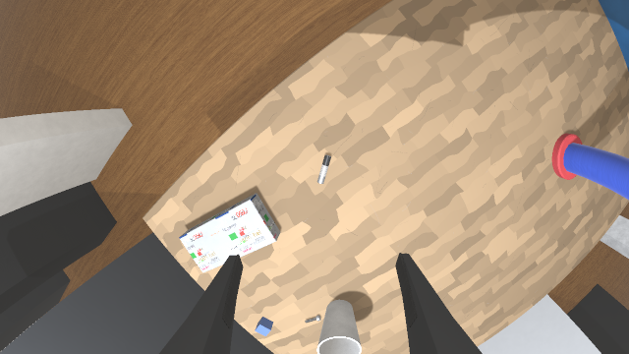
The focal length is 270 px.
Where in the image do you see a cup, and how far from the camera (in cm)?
(340, 327), 38.7 cm

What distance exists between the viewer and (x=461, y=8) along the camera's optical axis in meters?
0.340

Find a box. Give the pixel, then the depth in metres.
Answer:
(231,233), 0.418 metres

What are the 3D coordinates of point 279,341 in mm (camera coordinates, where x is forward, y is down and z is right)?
(513, 358, -76)

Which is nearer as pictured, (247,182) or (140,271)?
(247,182)

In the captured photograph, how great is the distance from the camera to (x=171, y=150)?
133.3cm

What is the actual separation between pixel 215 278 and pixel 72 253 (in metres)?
1.769

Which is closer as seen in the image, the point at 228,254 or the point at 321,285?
the point at 228,254

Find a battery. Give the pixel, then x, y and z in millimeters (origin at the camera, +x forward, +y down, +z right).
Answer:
[323,169], at (409, -11, 14)

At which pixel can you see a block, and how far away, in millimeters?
[263,326], 474 millimeters

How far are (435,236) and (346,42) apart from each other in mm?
350

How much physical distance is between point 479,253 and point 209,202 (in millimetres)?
502

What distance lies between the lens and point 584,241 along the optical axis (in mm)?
408

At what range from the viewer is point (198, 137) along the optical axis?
4.278 ft

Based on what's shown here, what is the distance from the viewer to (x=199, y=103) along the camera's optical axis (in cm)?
126.4

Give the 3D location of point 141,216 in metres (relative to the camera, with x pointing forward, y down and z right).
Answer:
(1.449, 0.249, -1.086)

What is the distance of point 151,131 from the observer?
1317mm

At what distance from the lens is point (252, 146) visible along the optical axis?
420mm

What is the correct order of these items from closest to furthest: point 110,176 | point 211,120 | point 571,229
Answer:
point 571,229, point 211,120, point 110,176

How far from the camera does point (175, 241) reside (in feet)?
1.557

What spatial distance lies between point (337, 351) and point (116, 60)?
180.5cm
